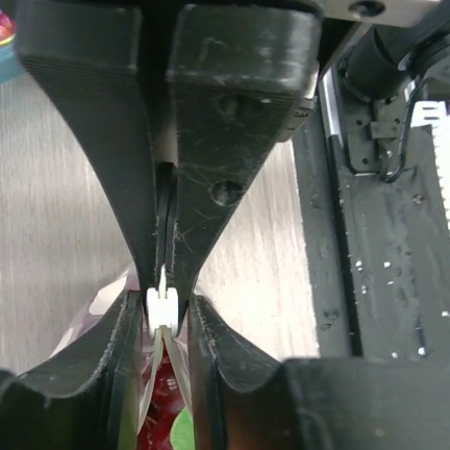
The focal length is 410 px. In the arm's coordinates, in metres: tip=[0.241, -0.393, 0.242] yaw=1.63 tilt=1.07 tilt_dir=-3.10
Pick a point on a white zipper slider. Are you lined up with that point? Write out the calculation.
White zipper slider: at (163, 302)
Where the gripper would land if lowered vertically: (164, 302)
Offset right in the image ≈ -0.001 m
Offset up in the image ≈ -0.002 m
Image right, in the arm's axes = (cos(yaw), sin(yaw)) = (cos(1.63), sin(1.63)) = (-0.059, 0.998)
Image up, in the arm's axes = (-sin(yaw), cos(yaw)) = (-0.998, -0.059)
Move = offset right × image right + offset up × image up = -0.001 × (-0.059, 0.998) + (-0.002) × (-0.998, -0.059) = (0.002, -0.001) m
Goal = tip + move = (0.241, -0.393) + (0.002, -0.001) = (0.243, -0.394) m
Length of the move = √(0.002² + (-0.001)²) = 0.002 m
Lined up (within 0.02 m)? 0.002 < 0.02, so yes
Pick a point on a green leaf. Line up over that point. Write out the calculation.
Green leaf: at (182, 432)
Where the gripper would land if lowered vertically: (164, 302)
Offset right in the image ≈ 0.010 m
Offset up in the image ≈ -0.057 m
Image right, in the arm's axes = (cos(yaw), sin(yaw)) = (cos(1.63), sin(1.63)) = (-0.059, 0.998)
Image up, in the arm's axes = (-sin(yaw), cos(yaw)) = (-0.998, -0.059)
Move = offset right × image right + offset up × image up = 0.010 × (-0.059, 0.998) + (-0.057) × (-0.998, -0.059) = (0.056, 0.013) m
Goal = tip + move = (0.241, -0.393) + (0.056, 0.013) = (0.297, -0.380) m
Length of the move = √(0.056² + 0.013²) = 0.057 m
Lined up before the move (within 0.02 m)? 0.057 ≥ 0.02, so no
